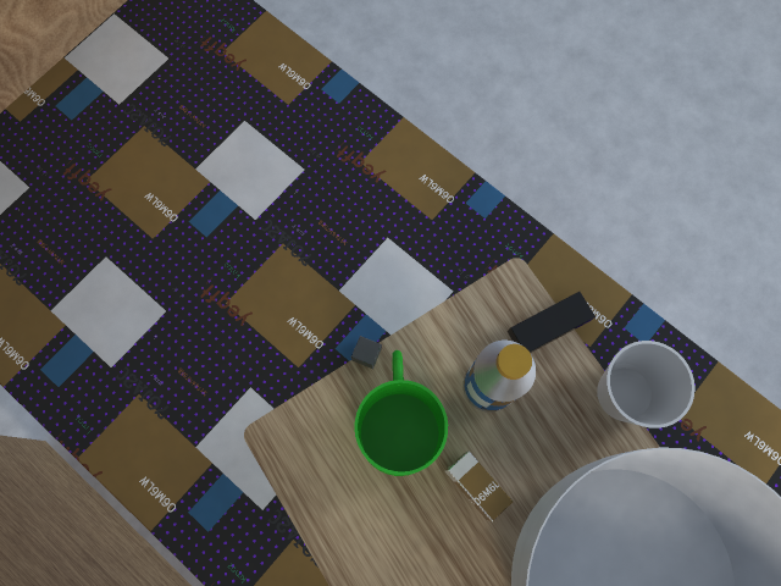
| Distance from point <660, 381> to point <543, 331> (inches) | 5.2 |
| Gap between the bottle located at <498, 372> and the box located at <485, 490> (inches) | 1.9 |
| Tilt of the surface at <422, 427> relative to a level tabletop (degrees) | 0 |
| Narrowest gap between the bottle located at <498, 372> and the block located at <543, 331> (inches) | 0.8 |
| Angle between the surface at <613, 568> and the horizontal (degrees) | 0 |
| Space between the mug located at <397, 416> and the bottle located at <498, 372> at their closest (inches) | 1.5 |
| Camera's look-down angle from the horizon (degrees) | 75 |
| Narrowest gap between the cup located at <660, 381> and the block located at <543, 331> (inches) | 2.1 |
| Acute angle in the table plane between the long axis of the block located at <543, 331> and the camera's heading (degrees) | 61 |
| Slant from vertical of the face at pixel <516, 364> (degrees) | 90 |
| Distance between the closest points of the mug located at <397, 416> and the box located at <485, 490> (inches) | 0.7 |
